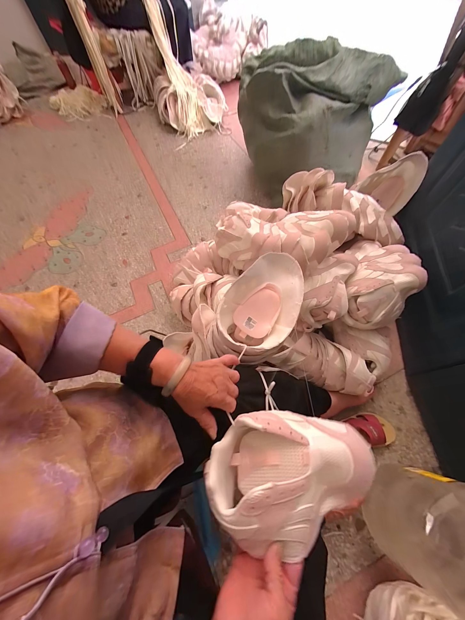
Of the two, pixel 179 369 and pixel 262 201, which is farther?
pixel 262 201

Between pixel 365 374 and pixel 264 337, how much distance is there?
1.053 ft

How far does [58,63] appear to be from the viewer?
1421mm

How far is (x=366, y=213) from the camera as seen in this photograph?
2.309 feet

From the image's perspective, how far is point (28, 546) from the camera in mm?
139

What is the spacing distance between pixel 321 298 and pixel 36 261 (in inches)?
47.65

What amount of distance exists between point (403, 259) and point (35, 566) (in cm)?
82.0

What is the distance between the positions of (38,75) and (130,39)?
0.97 meters

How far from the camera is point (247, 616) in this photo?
0.23 m

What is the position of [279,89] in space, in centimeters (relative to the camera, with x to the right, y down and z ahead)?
(14.6, -68.4, 70.4)

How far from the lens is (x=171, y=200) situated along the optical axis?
115.4 centimetres

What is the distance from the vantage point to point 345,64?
74.2 cm

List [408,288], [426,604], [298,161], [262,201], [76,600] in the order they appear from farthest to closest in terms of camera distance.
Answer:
[262,201]
[298,161]
[408,288]
[426,604]
[76,600]

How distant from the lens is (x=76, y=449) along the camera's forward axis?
0.22 m

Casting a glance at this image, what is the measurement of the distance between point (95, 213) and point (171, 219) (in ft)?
1.27

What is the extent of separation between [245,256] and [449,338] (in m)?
0.58

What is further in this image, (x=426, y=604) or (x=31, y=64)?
(x=31, y=64)

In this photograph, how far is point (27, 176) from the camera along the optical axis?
1.24 m

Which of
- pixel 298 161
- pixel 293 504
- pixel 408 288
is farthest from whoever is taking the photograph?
pixel 298 161

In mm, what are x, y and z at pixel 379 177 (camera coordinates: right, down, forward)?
(505, -456, 781)

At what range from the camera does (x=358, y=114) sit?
87.7cm

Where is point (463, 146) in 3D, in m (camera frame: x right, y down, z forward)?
(0.606, -0.427, 0.593)

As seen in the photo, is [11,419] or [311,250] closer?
[11,419]
